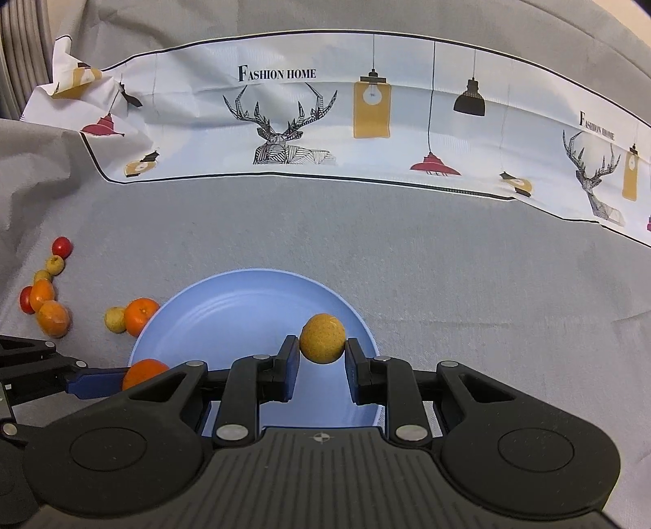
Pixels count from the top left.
The deer-printed white sheet at (326, 122) is how far from the camera? Give it in meters.
~0.464 m
Give me the direct distance from the spot at pixel (430, 320) to the small round yellow-brown fruit at (322, 338). Give it in meters.
~0.160 m
Need the farther of the grey cloth at (448, 265) and the small round yellow-brown fruit at (322, 338) from the camera.
the grey cloth
How far is it from the spot at pixel (441, 145) over to the grey cloth at (448, 265)? Give it in meters.
~0.262 m
